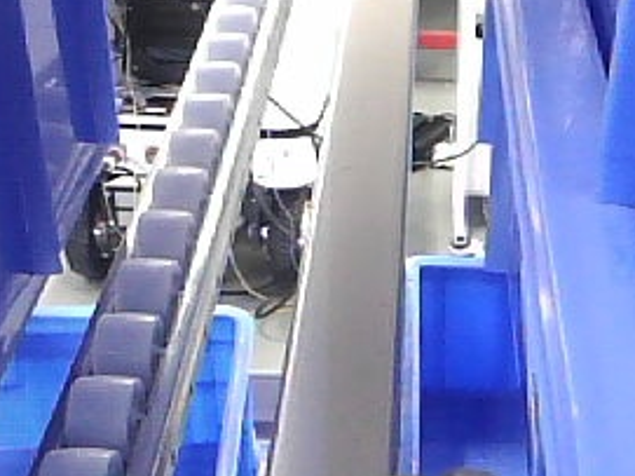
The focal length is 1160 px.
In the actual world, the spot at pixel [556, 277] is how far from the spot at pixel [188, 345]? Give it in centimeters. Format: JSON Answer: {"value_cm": 22.8}
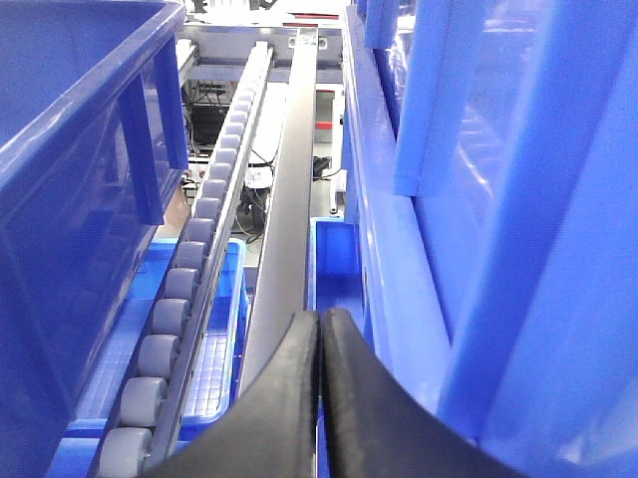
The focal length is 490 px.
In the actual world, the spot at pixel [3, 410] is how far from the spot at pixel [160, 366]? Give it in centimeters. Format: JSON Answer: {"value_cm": 14.0}
